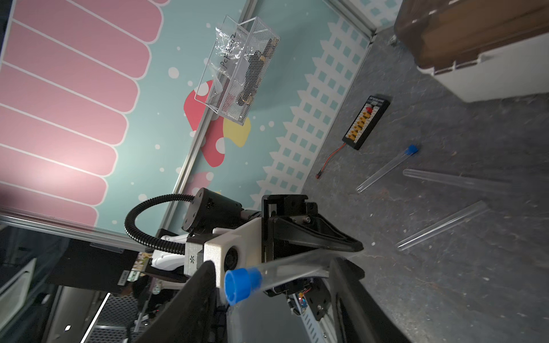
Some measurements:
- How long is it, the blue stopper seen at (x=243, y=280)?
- 0.022m.
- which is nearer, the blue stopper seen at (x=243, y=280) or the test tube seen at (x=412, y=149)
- The blue stopper.
